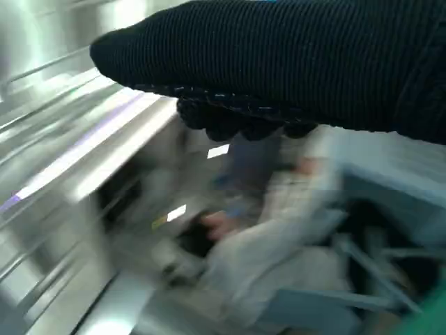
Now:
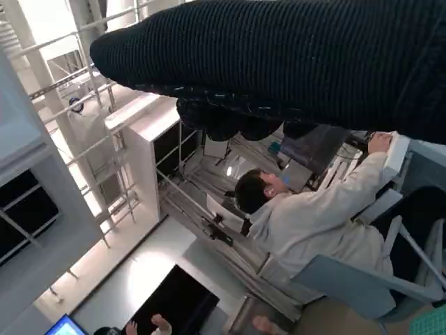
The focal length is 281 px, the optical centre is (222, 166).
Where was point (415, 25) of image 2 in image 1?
on the gripper
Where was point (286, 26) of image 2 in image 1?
on the gripper
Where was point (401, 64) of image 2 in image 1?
on the gripper
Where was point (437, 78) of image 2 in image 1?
on the gripper
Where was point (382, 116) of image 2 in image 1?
on the gripper
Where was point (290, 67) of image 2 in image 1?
on the gripper
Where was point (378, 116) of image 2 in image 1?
on the gripper
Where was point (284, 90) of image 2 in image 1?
on the gripper
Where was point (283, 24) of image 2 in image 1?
on the gripper
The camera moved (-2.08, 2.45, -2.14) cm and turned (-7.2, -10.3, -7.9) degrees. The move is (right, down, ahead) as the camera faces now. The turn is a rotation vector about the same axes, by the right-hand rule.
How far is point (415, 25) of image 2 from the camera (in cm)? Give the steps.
Match in image 1: it moves with the camera, so can't triangulate
Depth by eye: about 5.3 cm
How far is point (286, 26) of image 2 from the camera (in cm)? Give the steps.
Match in image 1: it moves with the camera, so can't triangulate
Depth by eye: about 6.5 cm
